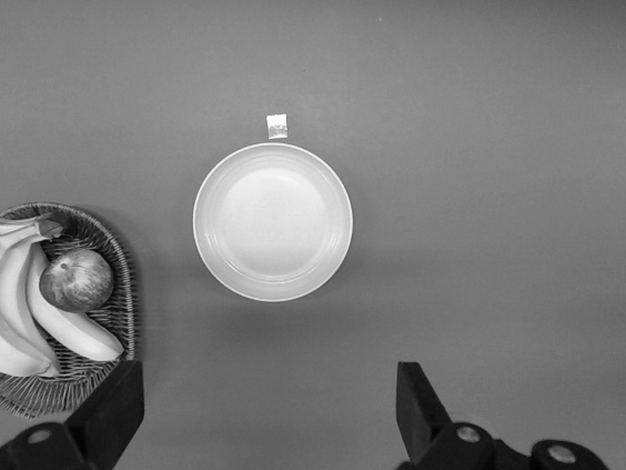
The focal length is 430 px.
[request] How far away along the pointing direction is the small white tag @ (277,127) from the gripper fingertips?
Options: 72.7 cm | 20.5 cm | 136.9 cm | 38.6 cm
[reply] 38.6 cm
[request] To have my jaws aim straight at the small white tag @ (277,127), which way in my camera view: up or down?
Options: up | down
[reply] up
